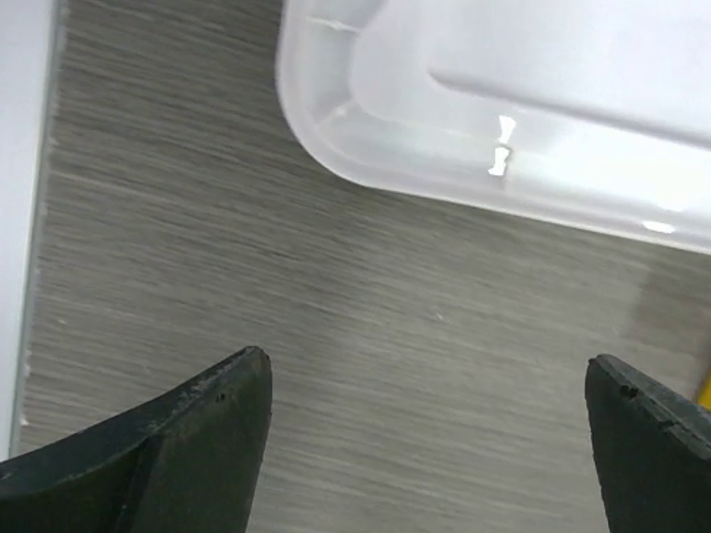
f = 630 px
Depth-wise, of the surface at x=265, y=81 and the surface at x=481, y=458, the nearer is the surface at x=265, y=81.
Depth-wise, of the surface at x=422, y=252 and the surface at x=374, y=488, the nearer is the surface at x=422, y=252.
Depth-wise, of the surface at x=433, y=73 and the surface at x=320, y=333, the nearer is the surface at x=433, y=73.
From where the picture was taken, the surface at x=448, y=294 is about 232 mm away.
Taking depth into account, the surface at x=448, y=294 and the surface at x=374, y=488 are 93 mm apart.
